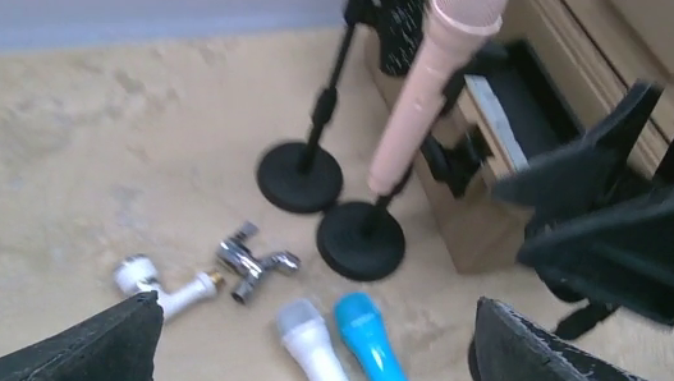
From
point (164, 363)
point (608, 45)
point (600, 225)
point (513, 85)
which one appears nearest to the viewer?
point (600, 225)

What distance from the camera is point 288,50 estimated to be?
840 millimetres

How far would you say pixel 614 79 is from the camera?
697 millimetres

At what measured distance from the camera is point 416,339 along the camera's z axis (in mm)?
603

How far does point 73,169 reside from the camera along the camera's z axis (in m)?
0.618

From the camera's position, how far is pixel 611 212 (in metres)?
0.263

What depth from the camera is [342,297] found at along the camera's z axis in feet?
2.005

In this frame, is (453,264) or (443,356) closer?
(443,356)

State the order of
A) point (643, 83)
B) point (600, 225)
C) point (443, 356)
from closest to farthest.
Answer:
point (600, 225), point (643, 83), point (443, 356)

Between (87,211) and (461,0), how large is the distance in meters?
0.443

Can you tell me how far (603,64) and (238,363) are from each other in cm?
58.3

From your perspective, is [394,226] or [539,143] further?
[539,143]

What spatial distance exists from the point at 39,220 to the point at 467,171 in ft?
1.475

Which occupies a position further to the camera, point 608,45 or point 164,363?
point 608,45

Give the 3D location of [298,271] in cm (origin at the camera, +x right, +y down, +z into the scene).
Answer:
(-4.3, 9.1, 61.5)

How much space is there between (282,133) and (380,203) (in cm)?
21.2

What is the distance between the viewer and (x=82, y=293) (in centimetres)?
53.7

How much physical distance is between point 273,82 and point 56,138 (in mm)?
292

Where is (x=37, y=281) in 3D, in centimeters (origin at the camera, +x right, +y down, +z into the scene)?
(-29.0, 8.9, 53.2)

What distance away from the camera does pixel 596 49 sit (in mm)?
729

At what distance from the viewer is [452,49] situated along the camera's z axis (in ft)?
1.259

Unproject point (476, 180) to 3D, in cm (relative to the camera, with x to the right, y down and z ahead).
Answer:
(15.2, -1.0, 59.6)

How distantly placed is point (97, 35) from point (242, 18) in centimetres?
20.8
